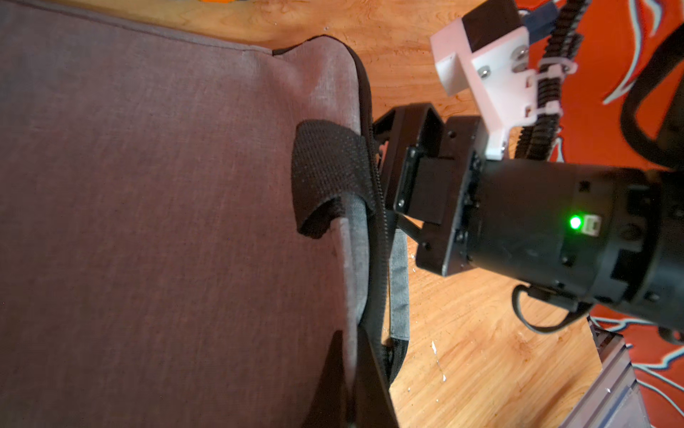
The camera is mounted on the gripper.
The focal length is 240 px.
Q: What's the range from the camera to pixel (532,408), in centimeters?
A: Its depth is about 31.6 centimeters.
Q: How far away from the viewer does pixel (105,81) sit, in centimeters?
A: Maybe 15.2 centimeters.
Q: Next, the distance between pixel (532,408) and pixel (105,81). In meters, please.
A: ~0.542 meters
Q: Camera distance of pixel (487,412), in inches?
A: Around 11.3 inches.
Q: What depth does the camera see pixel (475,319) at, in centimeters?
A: Estimated at 29.6 centimeters.
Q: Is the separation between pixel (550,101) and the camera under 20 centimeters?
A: Yes
